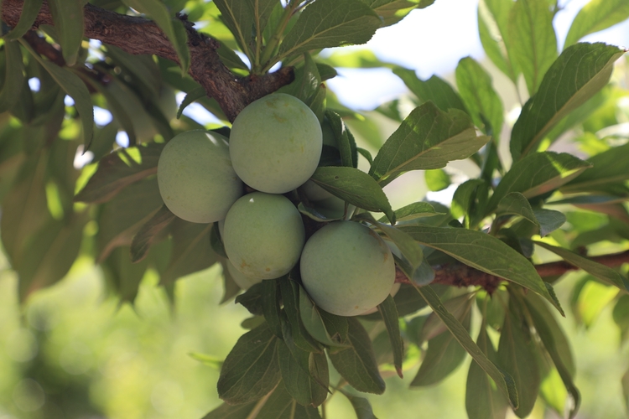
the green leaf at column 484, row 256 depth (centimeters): 28.2
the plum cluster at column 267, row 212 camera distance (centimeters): 28.0
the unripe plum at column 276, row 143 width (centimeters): 4.1
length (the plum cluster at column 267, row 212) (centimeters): 10.9
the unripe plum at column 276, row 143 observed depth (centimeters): 27.4
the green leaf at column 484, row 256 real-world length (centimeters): 7.7
